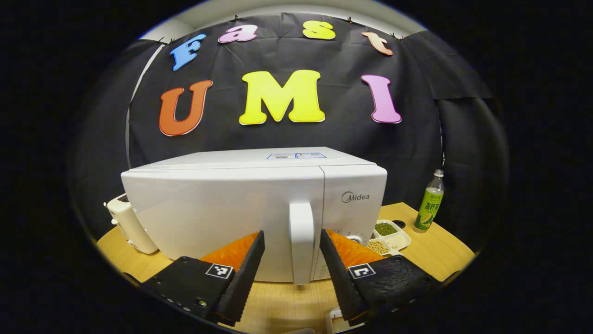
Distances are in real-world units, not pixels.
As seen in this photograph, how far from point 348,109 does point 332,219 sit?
1.877 ft

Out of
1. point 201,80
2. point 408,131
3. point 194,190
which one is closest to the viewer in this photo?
point 194,190

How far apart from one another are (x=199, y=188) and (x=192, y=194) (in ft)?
0.043

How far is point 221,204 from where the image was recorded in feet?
0.429

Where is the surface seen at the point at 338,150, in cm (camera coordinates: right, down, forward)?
(17.9, -8.5, 58.4)

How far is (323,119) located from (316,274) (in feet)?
1.889

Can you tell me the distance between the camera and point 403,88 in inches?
19.33

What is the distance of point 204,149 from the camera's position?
1.672 ft

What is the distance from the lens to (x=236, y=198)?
130 millimetres

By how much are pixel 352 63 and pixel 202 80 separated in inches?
28.28

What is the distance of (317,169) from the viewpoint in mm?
136

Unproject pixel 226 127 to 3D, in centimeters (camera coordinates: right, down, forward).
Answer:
(-27.2, -18.4, 51.9)

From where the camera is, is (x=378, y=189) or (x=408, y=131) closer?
(x=378, y=189)

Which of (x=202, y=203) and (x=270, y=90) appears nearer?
(x=202, y=203)

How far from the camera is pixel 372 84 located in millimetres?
510

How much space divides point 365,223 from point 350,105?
0.577m

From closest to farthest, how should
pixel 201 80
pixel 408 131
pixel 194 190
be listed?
pixel 194 190
pixel 201 80
pixel 408 131

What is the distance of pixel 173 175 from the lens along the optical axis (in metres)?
0.129

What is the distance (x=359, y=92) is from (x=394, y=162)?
394 mm

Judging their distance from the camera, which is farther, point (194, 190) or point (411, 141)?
point (411, 141)

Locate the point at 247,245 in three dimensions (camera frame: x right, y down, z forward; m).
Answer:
(-0.037, 0.067, 0.096)

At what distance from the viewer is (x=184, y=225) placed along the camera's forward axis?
0.135 meters

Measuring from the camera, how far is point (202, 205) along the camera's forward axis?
13.0 cm
